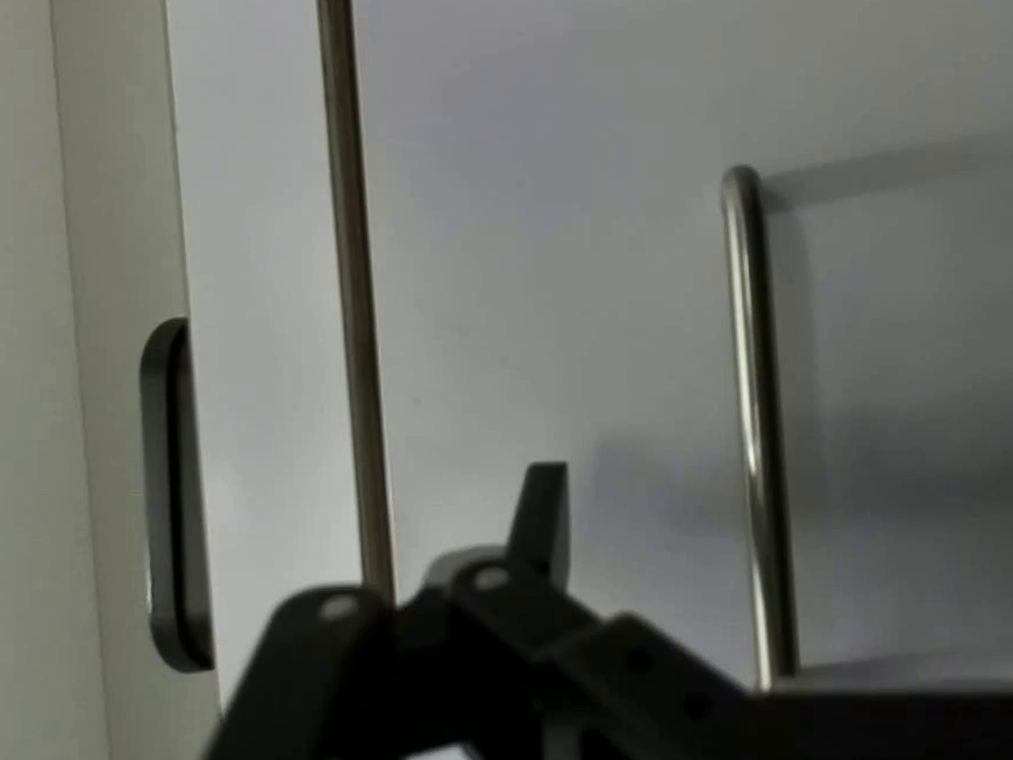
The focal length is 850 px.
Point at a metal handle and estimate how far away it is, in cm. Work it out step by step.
Location: (170, 453)
Edge pixels: (157, 327), (183, 670)
Size in the image = sqrt((183 - 157)^2 + (670 - 327)^2) = 344 px
True size ≈ 17.3 cm
Distance from the camera = focal length * true size / size in the image = 850 * 17.3 / 344 = 42.7 cm
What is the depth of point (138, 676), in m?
0.839
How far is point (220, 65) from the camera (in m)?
0.204
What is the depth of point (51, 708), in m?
0.761
